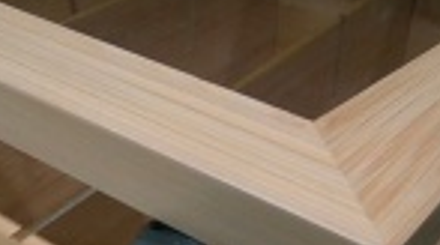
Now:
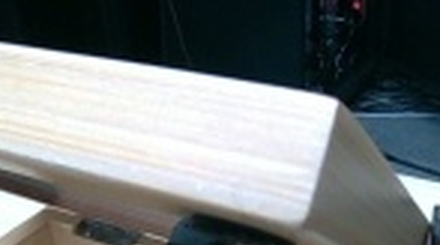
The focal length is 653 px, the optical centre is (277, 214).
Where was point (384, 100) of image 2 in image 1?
out of view
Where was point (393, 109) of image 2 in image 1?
out of view
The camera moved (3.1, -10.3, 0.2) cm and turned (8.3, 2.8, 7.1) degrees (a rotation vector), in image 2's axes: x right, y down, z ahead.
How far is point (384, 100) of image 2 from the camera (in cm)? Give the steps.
Same point in image 1: out of view, so can't triangulate
Depth ≈ 222.2 cm
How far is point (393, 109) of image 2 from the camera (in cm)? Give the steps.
Same point in image 1: out of view, so can't triangulate
Depth ≈ 221.7 cm
